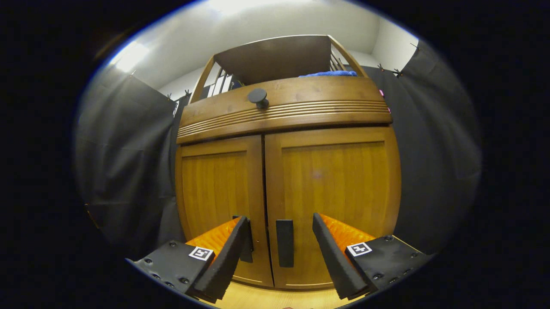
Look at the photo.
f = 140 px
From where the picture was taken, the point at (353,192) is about 23cm away.
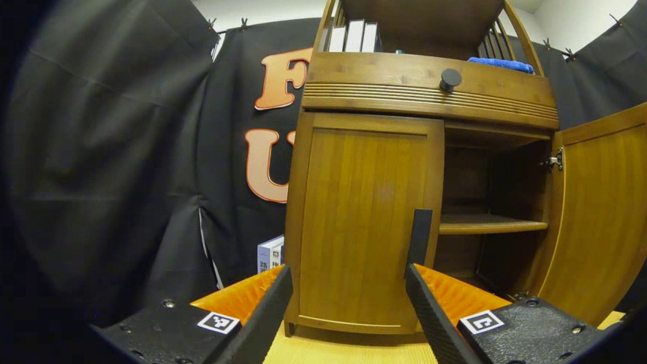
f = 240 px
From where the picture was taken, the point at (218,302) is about 10cm away.
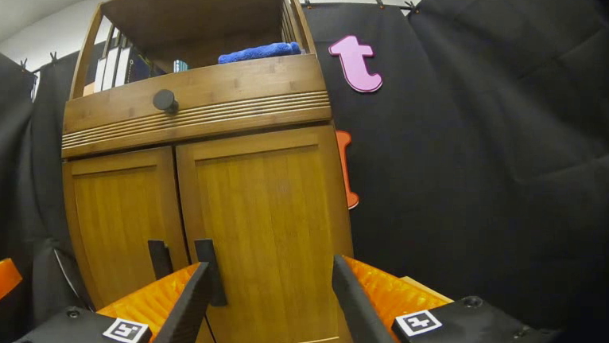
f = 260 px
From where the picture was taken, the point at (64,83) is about 69cm away.
